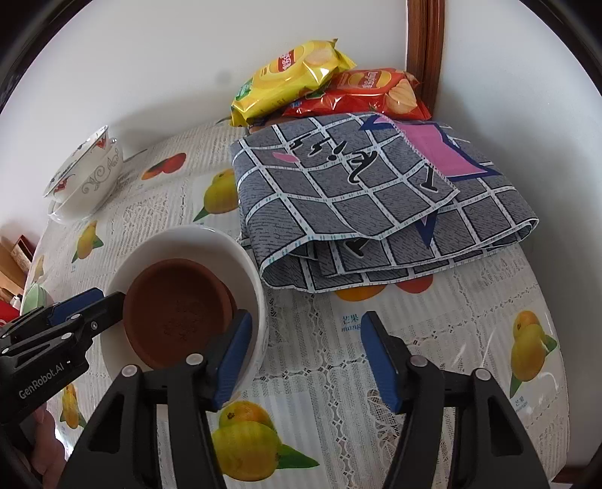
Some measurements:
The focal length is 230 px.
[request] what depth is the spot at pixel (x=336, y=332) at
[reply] Looks like 15.4 cm.
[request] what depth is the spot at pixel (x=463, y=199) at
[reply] Looks like 16.5 cm.
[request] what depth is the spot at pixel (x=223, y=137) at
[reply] Looks like 31.1 cm.
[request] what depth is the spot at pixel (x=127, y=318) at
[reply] Looks like 10.6 cm.
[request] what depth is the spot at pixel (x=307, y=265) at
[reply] Looks like 15.8 cm.
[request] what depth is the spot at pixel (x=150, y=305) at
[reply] Looks like 12.1 cm.
